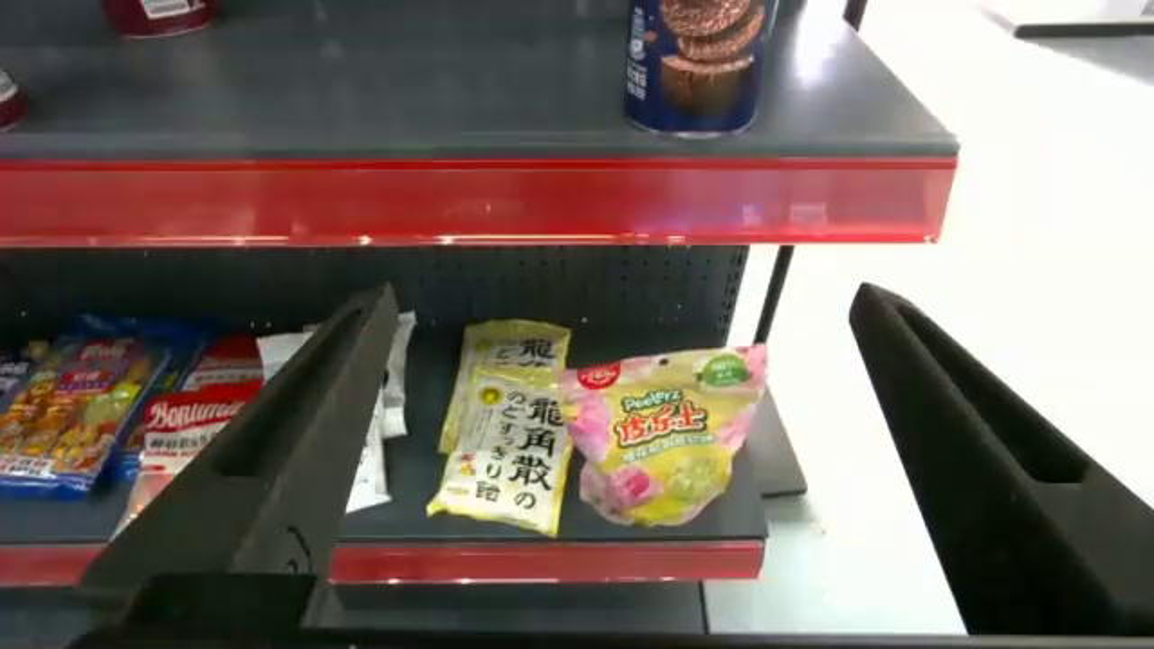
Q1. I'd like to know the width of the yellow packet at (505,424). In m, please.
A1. Around 0.119 m.

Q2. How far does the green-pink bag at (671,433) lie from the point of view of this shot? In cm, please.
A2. Around 53.3 cm.

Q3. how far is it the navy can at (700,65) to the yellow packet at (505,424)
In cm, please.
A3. Around 47.5 cm.

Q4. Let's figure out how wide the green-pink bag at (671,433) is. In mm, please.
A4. Around 156 mm.

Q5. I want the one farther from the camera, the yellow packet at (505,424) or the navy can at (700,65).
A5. The yellow packet.

